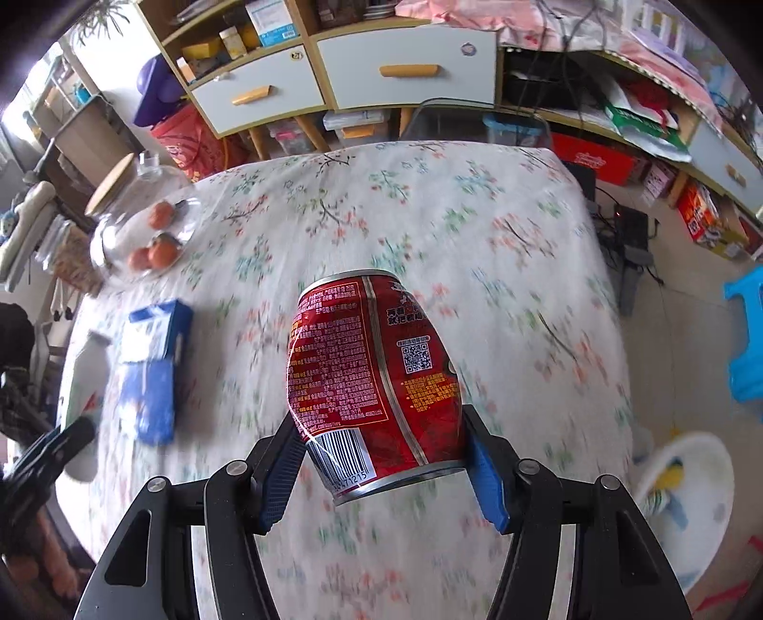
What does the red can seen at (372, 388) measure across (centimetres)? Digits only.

6.3

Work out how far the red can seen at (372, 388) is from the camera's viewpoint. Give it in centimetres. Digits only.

10.2

